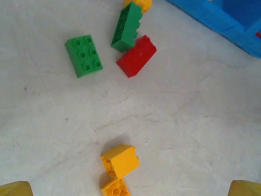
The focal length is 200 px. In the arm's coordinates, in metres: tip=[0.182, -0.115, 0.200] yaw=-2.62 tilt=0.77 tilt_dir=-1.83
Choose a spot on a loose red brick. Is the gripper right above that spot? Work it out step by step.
Loose red brick: at (136, 56)
Spot straight below the gripper: (42, 152)
Error right in the image ≈ 0.124 m
Error up in the image ≈ 0.135 m
Image right, in the arm's axes = (cos(yaw), sin(yaw)) = (cos(-2.62), sin(-2.62)) = (-0.867, -0.498)
Image up, in the arm's axes = (-sin(yaw), cos(yaw)) = (0.498, -0.867)
Move = error right * image right + error up * image up = 0.124 * (-0.867, -0.498) + 0.135 * (0.498, -0.867) = (-0.040, -0.179) m
Goal = tip + move = (0.182, -0.115) + (-0.040, -0.179) = (0.142, -0.294) m
Distance to move = sqrt((-0.040)^2 + (-0.179)^2) = 0.183 m
Lined up (within 0.02 m)? 0.183 >= 0.02, so no
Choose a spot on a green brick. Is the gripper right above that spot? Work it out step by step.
Green brick: at (84, 55)
Spot straight below the gripper: (42, 152)
Error right in the image ≈ 0.043 m
Error up in the image ≈ 0.121 m
Image right, in the arm's axes = (cos(yaw), sin(yaw)) = (cos(-2.62), sin(-2.62)) = (-0.867, -0.498)
Image up, in the arm's axes = (-sin(yaw), cos(yaw)) = (0.498, -0.867)
Move = error right * image right + error up * image up = 0.043 * (-0.867, -0.498) + 0.121 * (0.498, -0.867) = (0.023, -0.126) m
Goal = tip + move = (0.182, -0.115) + (0.023, -0.126) = (0.205, -0.241) m
Distance to move = sqrt(0.023^2 + (-0.126)^2) = 0.128 m
Lined up (within 0.02 m)? 0.128 >= 0.02, so no
